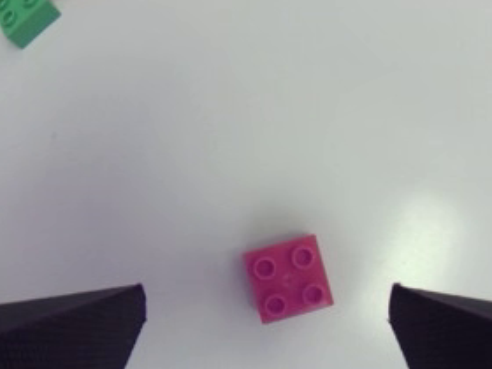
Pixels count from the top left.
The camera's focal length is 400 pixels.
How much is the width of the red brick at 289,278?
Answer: approximately 1.2 in
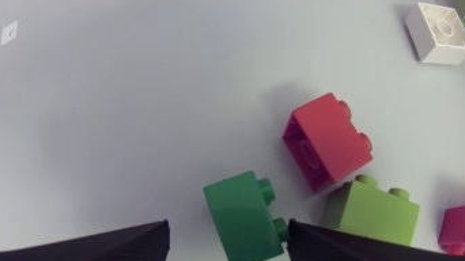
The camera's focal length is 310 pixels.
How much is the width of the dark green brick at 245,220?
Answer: approximately 0.8 in
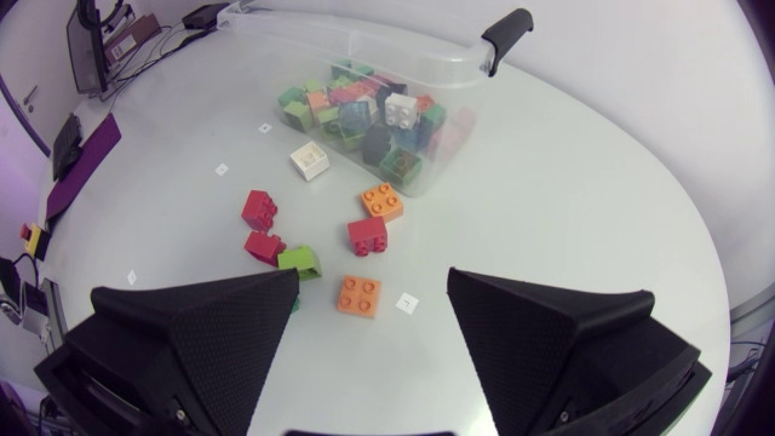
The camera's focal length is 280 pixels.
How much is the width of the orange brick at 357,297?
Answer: approximately 1.3 in
